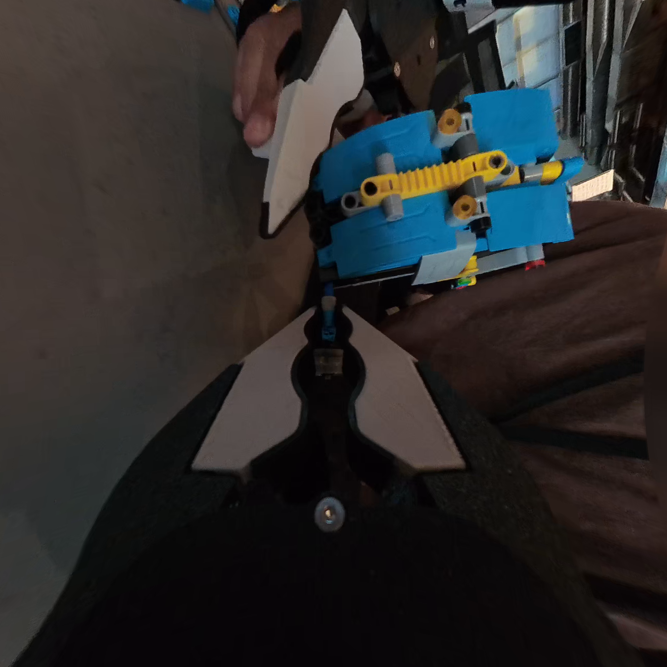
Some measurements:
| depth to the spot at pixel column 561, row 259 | 305 mm. |
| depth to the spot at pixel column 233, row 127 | 219 mm. |
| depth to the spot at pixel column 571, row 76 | 4642 mm. |
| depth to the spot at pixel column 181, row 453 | 66 mm. |
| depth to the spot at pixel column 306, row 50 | 117 mm. |
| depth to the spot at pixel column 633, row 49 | 3540 mm. |
